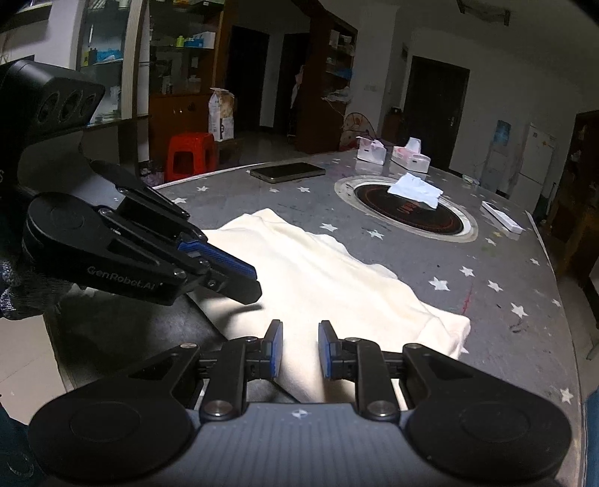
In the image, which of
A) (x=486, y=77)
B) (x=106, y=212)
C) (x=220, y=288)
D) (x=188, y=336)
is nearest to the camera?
(x=106, y=212)

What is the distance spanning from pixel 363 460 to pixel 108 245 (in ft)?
0.391

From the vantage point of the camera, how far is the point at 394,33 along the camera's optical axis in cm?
295.3

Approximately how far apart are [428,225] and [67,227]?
49.3cm

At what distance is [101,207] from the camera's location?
12.2cm

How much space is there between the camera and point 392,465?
38 mm

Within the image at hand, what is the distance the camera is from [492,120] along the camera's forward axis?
3.289m

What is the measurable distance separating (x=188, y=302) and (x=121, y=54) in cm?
173.9

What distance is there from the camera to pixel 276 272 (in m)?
0.239

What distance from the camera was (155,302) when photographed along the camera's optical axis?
121mm

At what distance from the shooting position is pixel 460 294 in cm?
28.4

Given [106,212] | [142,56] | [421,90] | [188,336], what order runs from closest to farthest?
[106,212], [188,336], [142,56], [421,90]

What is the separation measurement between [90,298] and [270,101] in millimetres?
5119

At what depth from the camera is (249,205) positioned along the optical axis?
1.343 feet

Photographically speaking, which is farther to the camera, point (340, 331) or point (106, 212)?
point (340, 331)

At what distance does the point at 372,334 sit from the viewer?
7.08 inches

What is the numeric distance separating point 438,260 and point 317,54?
3.878 m

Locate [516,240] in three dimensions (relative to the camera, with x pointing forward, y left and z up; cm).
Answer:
(47.3, -47.4, 4.2)

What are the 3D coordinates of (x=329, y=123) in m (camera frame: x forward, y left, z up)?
(3.750, -0.447, 2.002)

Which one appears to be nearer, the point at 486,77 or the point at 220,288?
the point at 220,288

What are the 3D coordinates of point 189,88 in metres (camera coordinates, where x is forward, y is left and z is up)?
(1.958, 0.955, 1.486)

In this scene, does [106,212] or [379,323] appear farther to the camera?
[379,323]

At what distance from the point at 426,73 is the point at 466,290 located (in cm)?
497.4
